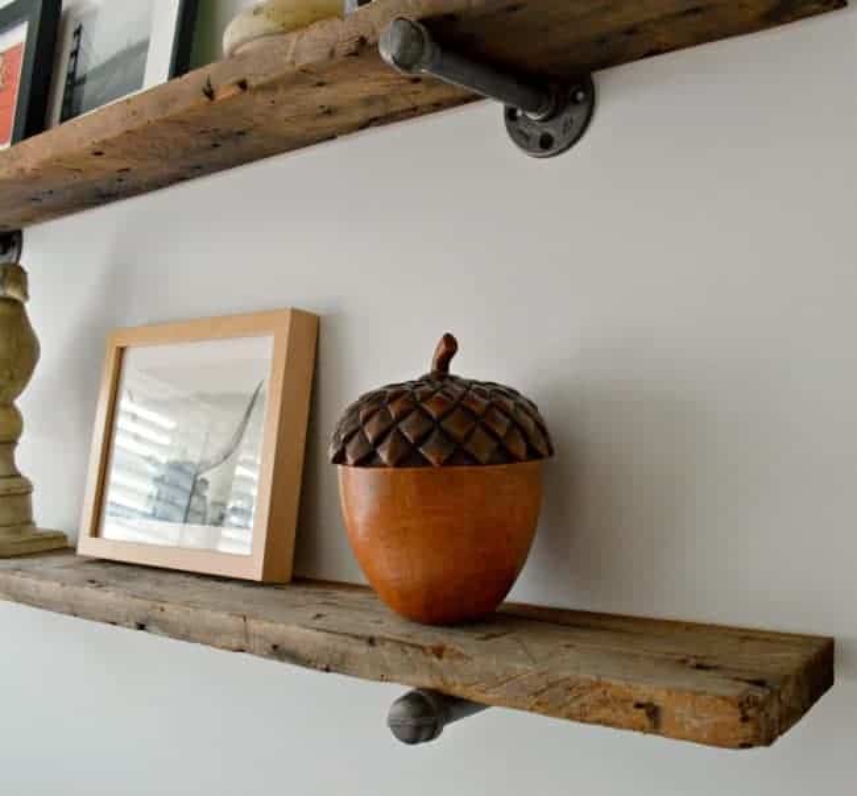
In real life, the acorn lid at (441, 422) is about 15.1cm long.
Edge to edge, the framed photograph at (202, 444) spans 20.2cm.
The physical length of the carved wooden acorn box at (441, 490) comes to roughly 21.0cm.
